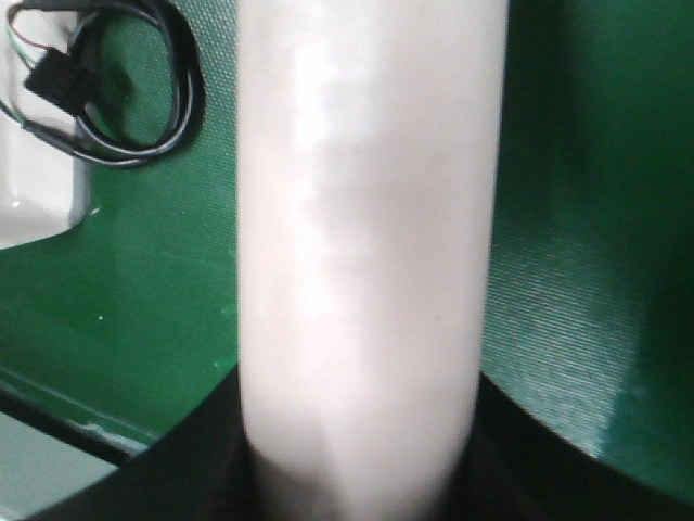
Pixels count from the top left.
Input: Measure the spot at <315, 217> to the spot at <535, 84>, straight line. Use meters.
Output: Estimated: 0.086 meters.
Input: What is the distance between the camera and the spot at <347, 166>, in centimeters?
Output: It's 7.7 centimeters away.
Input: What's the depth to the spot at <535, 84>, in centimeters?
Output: Close to 13.6 centimeters.
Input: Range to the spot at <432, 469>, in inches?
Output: That's 2.8 inches.
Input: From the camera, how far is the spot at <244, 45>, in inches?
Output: Around 3.1 inches.
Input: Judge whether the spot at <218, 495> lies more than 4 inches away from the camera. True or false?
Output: False
